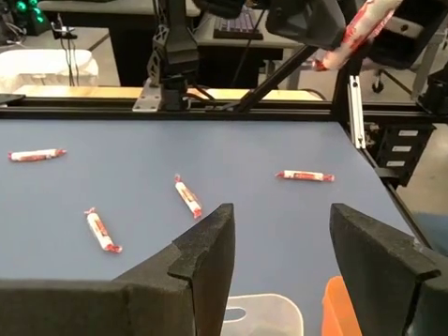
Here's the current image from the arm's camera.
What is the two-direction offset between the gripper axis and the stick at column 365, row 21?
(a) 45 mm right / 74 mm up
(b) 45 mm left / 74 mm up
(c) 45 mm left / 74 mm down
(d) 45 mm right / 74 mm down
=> a
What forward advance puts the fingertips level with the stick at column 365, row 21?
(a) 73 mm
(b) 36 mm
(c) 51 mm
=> a
